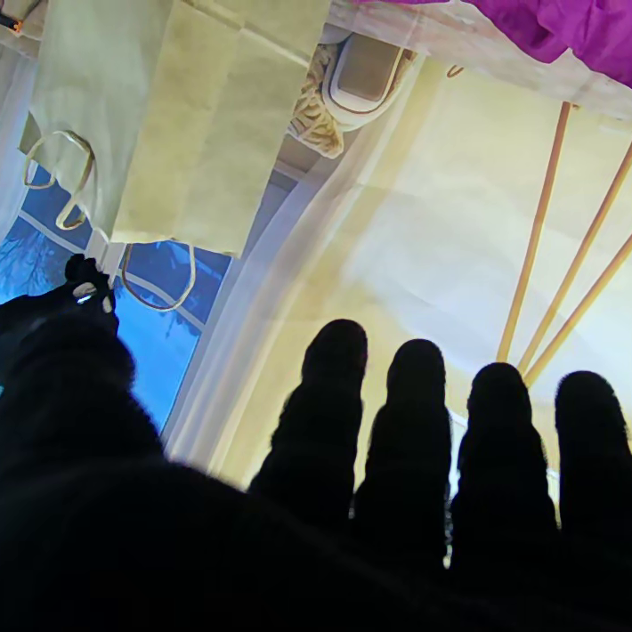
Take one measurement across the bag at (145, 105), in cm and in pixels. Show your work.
True size ≈ 20.5 cm
Edges: (35, 83), (284, 133)
Size in the image = √((284 − 35)² + (133 − 83)²) = 254 px
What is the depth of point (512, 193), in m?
0.645
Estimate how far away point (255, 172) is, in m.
0.366
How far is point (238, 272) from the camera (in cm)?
73.3
